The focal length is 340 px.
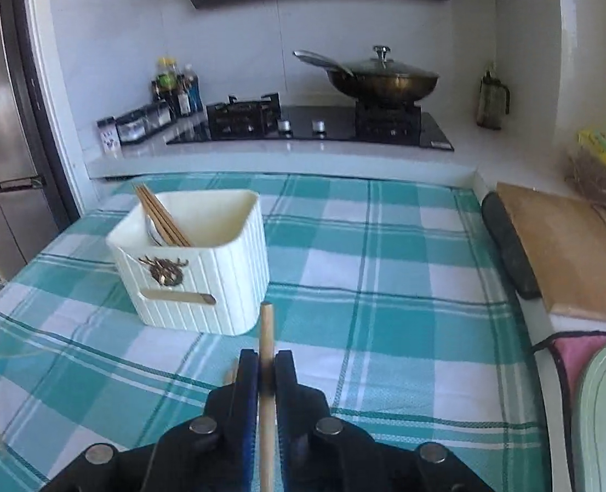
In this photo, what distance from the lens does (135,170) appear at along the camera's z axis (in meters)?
0.818

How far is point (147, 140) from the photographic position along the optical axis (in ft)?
3.075

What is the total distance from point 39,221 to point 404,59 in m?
1.429

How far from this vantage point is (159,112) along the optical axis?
1.016 metres

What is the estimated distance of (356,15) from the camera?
97.1 centimetres

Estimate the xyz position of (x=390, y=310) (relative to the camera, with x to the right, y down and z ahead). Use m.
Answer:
(0.109, 0.078, 0.400)

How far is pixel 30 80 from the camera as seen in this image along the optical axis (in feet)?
2.009

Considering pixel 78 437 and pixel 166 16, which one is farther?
pixel 166 16

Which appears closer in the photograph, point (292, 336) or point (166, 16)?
point (292, 336)

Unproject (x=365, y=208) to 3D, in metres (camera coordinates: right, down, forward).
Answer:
(0.115, -0.070, 0.614)

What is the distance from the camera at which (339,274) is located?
18.18 inches

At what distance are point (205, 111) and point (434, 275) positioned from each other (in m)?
1.120

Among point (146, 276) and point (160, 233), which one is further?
point (160, 233)

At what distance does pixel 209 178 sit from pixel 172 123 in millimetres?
501

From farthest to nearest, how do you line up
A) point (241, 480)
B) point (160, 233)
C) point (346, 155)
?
point (346, 155), point (160, 233), point (241, 480)

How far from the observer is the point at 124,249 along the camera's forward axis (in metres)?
0.317

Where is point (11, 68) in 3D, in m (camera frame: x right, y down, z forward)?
(-0.817, -0.548, 0.595)

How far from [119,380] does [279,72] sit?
1.163m

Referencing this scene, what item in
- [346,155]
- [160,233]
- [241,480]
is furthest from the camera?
[346,155]

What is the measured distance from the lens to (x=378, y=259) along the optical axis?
19.08 inches

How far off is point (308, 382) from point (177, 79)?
1192mm

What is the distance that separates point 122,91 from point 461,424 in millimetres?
1230

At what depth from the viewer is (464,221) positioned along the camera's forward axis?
56.6 cm
